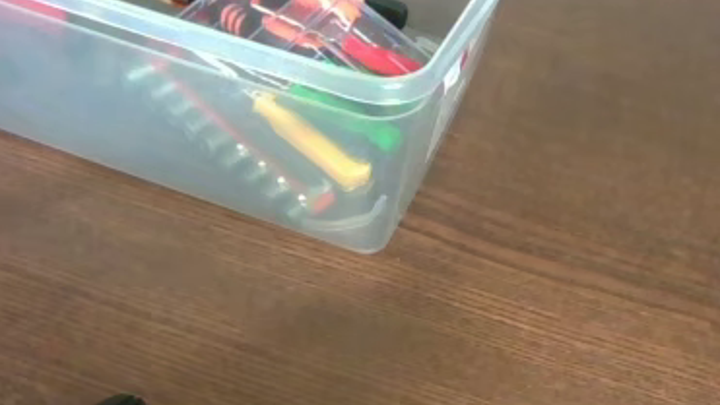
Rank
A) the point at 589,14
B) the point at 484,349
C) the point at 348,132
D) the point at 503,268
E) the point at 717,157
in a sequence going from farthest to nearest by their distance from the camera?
the point at 589,14
the point at 717,157
the point at 503,268
the point at 484,349
the point at 348,132

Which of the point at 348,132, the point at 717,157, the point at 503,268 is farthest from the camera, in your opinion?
the point at 717,157

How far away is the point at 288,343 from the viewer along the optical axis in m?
0.238

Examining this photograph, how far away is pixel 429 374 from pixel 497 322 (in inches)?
1.42

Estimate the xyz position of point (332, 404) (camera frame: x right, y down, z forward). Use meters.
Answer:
(-0.009, 0.070, 0.224)

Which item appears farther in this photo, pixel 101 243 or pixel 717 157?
pixel 717 157

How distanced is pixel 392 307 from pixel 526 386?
6.0cm

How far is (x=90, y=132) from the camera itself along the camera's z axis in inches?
10.70

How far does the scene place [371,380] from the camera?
230mm

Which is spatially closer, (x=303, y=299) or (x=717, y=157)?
(x=303, y=299)

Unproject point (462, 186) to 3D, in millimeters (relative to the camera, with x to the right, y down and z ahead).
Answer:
(49, -7, 292)

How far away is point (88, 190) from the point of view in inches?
11.09

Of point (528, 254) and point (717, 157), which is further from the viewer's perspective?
point (717, 157)

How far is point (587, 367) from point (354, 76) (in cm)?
14.2

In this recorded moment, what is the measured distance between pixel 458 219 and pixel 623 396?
10.1 centimetres

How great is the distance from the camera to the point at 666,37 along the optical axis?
1.257ft

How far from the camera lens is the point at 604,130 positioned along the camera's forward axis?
322 mm

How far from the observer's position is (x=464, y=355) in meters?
0.236

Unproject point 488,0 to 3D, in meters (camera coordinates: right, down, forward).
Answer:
(0.046, -0.072, 0.220)

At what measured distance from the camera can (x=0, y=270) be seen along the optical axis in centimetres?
25.5

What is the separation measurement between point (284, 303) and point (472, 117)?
0.142 metres

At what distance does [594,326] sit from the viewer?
246mm

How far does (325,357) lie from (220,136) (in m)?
0.089
